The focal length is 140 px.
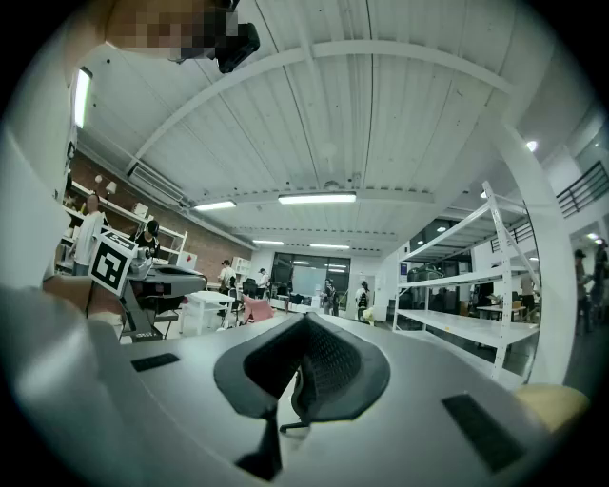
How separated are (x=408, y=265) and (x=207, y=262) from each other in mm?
7411

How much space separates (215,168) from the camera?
2096 millimetres

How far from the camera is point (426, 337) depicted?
156.3cm

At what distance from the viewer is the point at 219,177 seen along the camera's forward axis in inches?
91.44

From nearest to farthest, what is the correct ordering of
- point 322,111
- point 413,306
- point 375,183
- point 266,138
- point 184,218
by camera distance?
point 322,111
point 266,138
point 375,183
point 184,218
point 413,306

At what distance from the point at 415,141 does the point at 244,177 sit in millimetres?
2582

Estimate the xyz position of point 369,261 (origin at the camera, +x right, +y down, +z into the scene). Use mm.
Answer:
(2467, 663, 5257)

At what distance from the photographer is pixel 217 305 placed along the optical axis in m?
2.369

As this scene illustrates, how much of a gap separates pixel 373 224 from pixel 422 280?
6.640 ft

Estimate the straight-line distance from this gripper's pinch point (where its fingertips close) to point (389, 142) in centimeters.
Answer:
197.2

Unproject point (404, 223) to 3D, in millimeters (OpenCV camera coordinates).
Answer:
(2354, -496, 3007)

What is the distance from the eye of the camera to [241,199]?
2811 millimetres

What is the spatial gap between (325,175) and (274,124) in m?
1.030

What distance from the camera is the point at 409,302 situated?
435.0 centimetres

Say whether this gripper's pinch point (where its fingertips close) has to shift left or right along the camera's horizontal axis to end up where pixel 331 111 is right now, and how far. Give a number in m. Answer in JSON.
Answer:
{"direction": "right", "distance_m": 0.266}

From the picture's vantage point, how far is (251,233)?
488.9 centimetres

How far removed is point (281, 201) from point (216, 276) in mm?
4220

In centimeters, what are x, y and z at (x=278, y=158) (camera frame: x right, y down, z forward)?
(-38.4, -120.8, 183.9)

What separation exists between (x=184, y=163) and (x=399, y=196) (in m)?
3.727

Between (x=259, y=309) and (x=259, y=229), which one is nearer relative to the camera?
(x=259, y=309)

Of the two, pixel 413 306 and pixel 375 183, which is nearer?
pixel 375 183

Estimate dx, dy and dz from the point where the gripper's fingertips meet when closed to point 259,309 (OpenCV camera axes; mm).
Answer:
(-943, 1298, 2627)

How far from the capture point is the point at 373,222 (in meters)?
3.259

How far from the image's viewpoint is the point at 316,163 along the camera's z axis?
184.8 centimetres

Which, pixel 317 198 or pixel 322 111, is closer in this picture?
pixel 322 111

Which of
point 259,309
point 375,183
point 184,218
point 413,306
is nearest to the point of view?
point 375,183

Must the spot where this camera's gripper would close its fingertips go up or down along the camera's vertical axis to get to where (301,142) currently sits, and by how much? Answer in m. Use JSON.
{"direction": "up", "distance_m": 1.296}
